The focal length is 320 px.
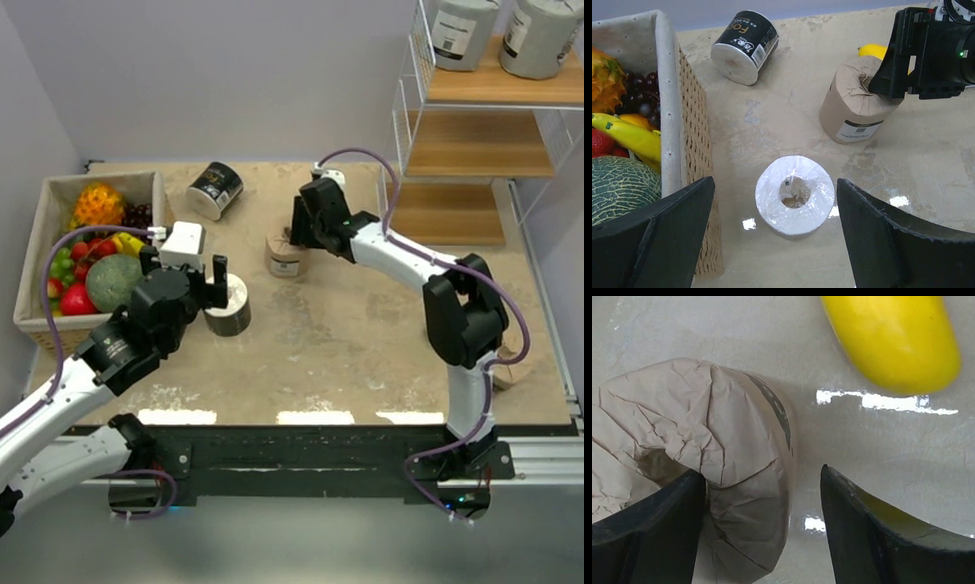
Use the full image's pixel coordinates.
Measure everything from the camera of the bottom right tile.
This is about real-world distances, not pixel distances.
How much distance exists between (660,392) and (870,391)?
0.148 m

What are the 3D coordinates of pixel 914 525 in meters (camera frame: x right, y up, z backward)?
(0.034, -0.022, -0.085)

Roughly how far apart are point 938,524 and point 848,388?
112 millimetres

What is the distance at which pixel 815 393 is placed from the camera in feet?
0.759

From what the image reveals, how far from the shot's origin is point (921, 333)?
0.171 meters

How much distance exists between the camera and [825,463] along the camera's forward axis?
23.5 cm

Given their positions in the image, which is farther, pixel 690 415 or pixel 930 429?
pixel 930 429

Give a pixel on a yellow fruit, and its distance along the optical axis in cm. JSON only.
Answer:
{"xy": [881, 306], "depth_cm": 16.9}

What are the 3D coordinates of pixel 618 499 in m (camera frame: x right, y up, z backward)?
(-0.069, -0.025, -0.131)

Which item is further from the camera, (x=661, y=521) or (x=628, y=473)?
(x=628, y=473)

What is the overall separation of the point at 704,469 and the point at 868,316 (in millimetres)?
119

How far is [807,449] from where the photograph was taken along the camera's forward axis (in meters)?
0.236

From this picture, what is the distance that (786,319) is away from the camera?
0.755 feet

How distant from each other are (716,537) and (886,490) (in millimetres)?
140

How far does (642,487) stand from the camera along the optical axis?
0.431 ft

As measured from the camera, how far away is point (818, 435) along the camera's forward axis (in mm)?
234

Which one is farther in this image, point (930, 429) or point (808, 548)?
point (808, 548)

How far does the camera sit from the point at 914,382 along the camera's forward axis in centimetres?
18.3
